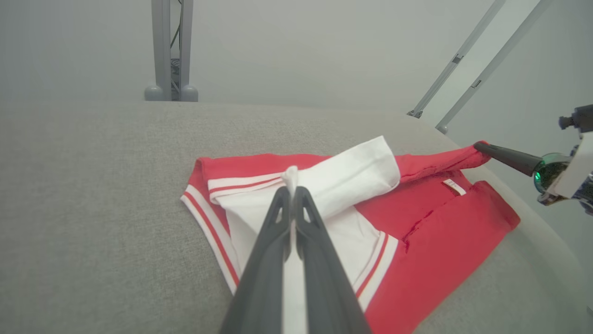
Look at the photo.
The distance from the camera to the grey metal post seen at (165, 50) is 46.1 cm.
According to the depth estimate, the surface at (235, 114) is 30.8 cm from the camera.
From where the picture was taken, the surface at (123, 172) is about 17.9 cm away.
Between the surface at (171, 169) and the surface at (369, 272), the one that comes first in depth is the surface at (369, 272).
